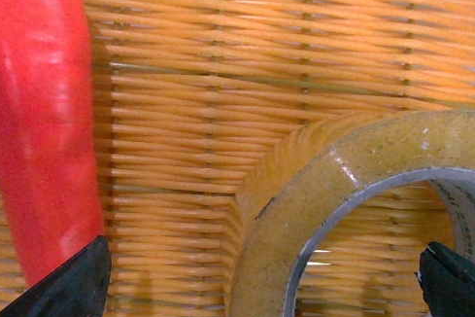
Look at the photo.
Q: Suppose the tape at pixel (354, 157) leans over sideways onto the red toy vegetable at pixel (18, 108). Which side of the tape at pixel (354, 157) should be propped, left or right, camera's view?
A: Left.
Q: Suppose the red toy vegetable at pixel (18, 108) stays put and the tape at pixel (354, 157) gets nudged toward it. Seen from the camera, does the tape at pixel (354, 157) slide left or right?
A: Left.
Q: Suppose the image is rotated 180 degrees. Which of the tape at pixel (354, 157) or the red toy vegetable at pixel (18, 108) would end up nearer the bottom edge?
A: The red toy vegetable.
